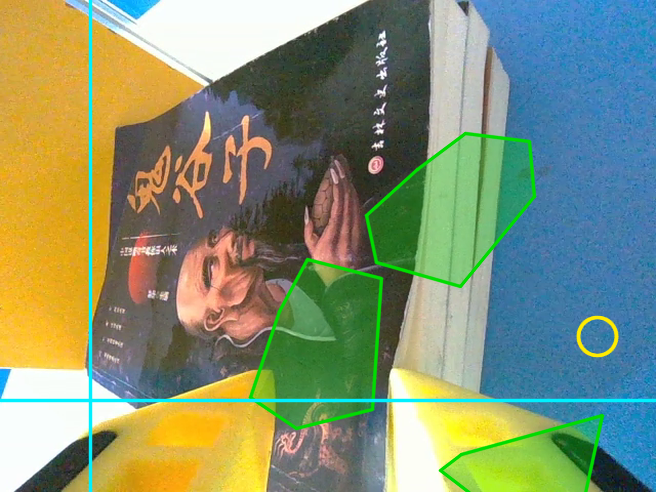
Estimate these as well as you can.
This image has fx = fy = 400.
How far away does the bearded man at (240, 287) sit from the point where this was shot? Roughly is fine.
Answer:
136 mm
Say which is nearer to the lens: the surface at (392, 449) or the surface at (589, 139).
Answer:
the surface at (392, 449)
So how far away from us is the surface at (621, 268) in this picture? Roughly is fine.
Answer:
102 mm
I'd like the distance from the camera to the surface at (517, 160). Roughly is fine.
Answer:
128 mm
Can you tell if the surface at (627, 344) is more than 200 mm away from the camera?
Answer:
nope
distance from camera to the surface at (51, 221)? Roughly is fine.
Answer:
214 mm
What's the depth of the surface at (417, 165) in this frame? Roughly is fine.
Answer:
95 mm
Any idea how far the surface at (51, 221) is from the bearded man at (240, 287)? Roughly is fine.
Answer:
144 mm
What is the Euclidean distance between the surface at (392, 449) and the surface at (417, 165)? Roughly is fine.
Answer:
65 mm
